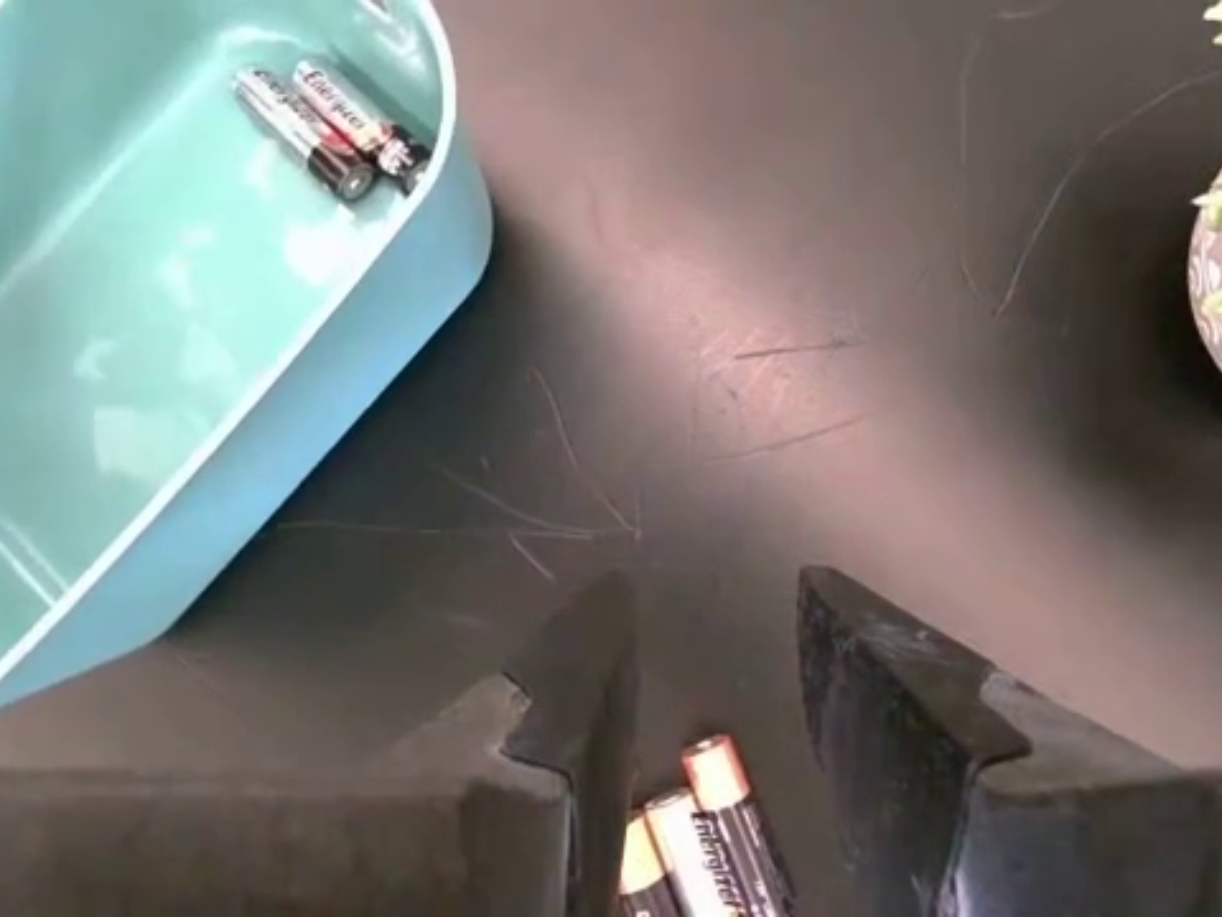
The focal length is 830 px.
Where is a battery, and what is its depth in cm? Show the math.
Position in the image: (271, 100)
Edges: (242, 70), (364, 193)
Size in pixels = √((364 − 242)² + (193 − 70)²) = 173 px
True size ≈ 5.2 cm
Distance from the camera = focal length × true size / size in pixels = 830 × 5.2 / 173 = 24.9 cm
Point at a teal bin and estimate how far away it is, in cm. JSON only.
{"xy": [118, 319], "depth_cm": 25.4}
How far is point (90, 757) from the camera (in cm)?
24.6
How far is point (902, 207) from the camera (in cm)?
23.2
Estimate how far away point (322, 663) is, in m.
0.240
